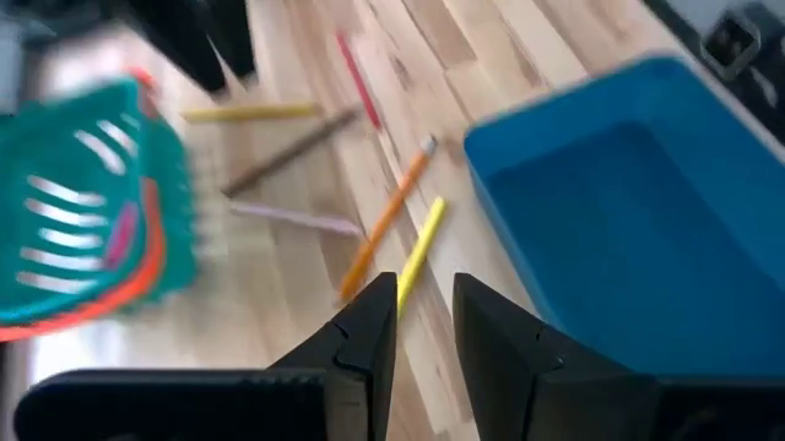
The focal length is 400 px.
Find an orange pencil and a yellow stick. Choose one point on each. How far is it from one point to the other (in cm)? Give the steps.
Orange pencil: pixel (356, 277), depth ≈ 34.7 cm
Yellow stick: pixel (287, 110), depth ≈ 43.8 cm
Offset across the image ≈ 19.2 cm
Depth offset = 43.8 − 34.7 = 9.1 cm
Straight-line distance = √(offset across the image² + depth offset²) = √(19.2² + 9.1²) = 21.2 cm
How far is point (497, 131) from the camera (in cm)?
32.0
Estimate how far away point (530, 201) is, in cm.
35.0
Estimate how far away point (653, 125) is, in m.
0.35
